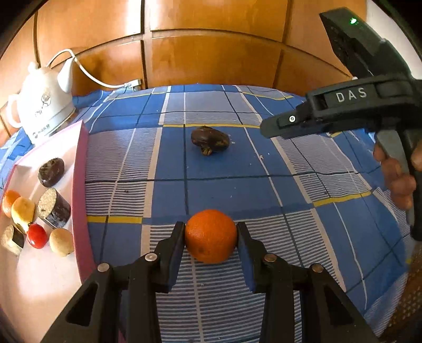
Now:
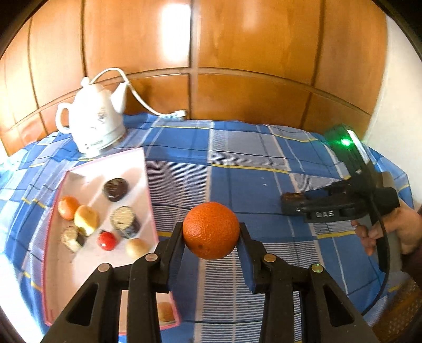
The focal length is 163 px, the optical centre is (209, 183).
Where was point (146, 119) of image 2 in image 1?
[99, 97]
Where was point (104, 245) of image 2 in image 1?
[33, 242]
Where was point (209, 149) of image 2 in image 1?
[162, 112]
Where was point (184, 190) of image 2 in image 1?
[126, 160]
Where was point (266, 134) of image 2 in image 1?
[233, 93]
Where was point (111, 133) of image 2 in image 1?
[58, 114]
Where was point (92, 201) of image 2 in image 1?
[33, 192]
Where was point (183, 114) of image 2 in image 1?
[137, 83]
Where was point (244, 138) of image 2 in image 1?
[206, 97]
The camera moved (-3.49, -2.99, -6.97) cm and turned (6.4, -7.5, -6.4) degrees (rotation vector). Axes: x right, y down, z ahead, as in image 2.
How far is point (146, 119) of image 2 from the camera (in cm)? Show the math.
Match in image 1: (99, 97)
Lens distortion: too large to triangulate
Depth by eye: about 47.0 cm
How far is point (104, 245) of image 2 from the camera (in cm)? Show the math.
Match in image 1: (33, 242)
Lens distortion: too large to triangulate
Depth by eye: about 16.1 cm
